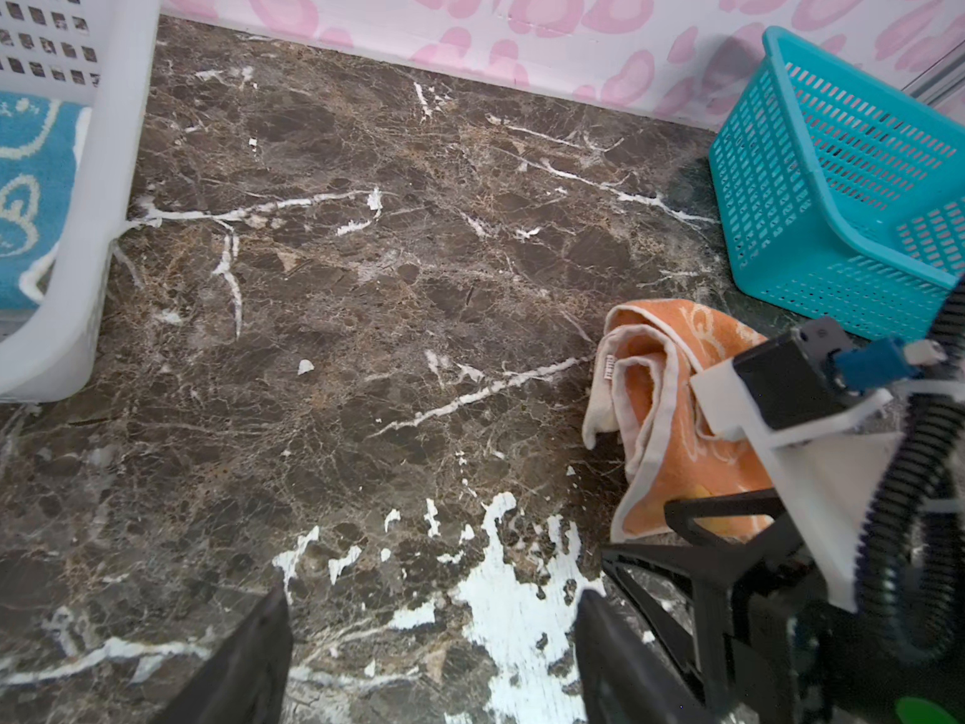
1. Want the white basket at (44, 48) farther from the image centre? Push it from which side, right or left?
Right.
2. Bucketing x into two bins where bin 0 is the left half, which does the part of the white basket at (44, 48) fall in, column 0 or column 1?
Column 0.
